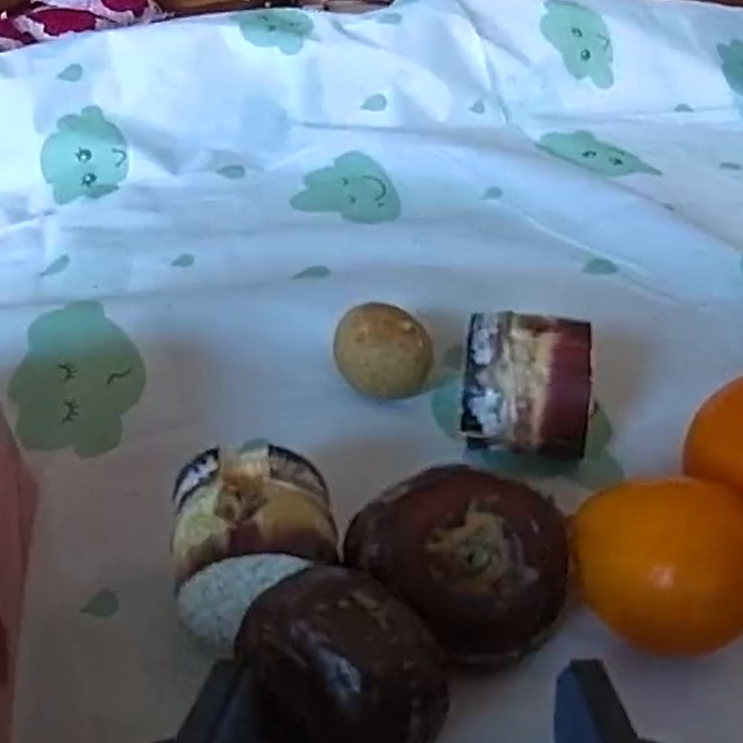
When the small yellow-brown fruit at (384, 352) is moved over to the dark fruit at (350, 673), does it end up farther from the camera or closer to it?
Closer.
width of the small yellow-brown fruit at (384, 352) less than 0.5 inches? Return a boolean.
False
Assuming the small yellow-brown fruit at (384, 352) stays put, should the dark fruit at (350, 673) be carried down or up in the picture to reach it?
Up.
